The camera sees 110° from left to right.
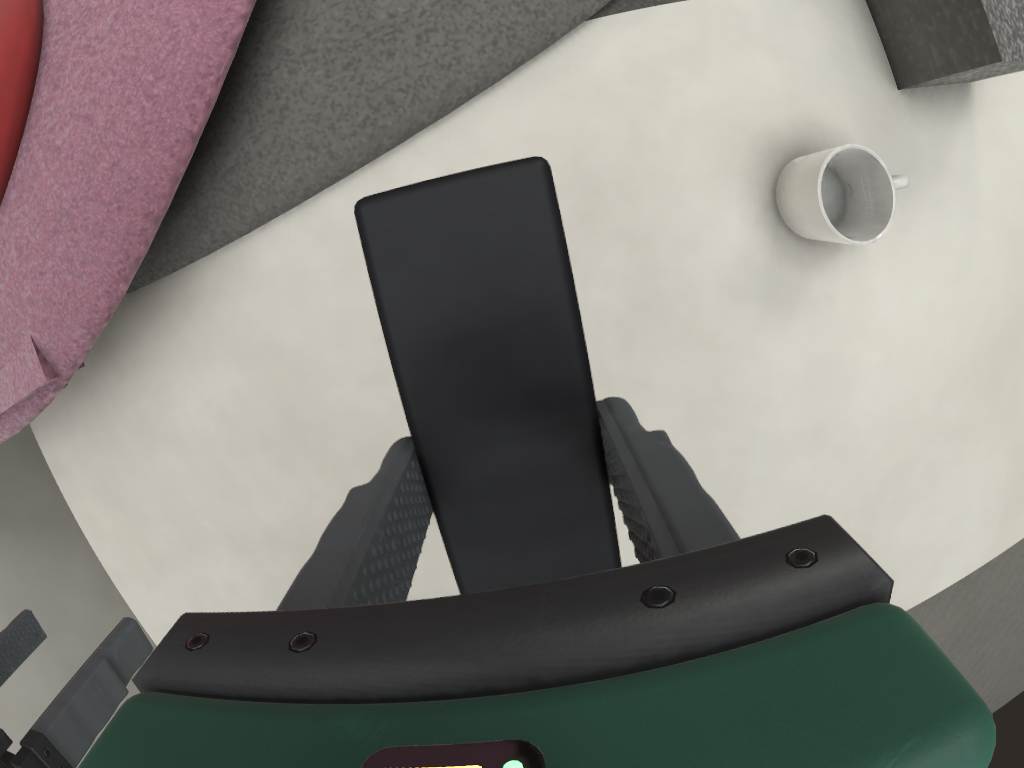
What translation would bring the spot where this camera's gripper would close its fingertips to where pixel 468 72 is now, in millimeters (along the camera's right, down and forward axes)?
(-33, -255, 164)

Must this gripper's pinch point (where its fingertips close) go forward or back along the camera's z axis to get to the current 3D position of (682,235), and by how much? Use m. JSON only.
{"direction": "forward", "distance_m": 0.215}

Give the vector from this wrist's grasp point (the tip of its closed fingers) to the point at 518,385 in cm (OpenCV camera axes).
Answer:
(0.1, -2.2, -2.5)

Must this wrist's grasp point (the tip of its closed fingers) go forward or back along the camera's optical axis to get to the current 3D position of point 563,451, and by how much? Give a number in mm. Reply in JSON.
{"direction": "back", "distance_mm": 19}

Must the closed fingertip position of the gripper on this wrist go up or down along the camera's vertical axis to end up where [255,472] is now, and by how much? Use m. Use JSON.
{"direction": "down", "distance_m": 0.062}

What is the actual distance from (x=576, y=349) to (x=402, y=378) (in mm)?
53

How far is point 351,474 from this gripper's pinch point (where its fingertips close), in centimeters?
31.9

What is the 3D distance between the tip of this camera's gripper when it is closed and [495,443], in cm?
2.1

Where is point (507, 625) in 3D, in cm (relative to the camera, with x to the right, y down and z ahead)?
(-0.1, 3.2, 6.5)

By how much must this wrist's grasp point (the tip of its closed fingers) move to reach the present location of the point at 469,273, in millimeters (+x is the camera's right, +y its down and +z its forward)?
(-13, -55, -34)

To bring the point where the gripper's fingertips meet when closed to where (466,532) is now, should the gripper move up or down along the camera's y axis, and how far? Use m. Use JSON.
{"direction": "down", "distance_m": 0.027}

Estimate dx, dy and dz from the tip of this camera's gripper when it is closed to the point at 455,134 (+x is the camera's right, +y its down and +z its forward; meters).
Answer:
(-0.044, -0.217, 0.196)

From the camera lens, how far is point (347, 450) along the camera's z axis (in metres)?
0.455

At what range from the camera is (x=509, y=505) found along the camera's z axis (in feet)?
0.559

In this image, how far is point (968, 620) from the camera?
1.132 meters

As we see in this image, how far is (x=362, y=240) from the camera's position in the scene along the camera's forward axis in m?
0.149

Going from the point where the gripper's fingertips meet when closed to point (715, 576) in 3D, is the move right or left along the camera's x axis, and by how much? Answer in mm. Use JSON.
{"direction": "right", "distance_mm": 27}

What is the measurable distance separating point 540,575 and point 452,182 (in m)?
0.132

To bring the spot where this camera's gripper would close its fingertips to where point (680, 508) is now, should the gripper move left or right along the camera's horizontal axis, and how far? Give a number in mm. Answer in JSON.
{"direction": "right", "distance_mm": 33}
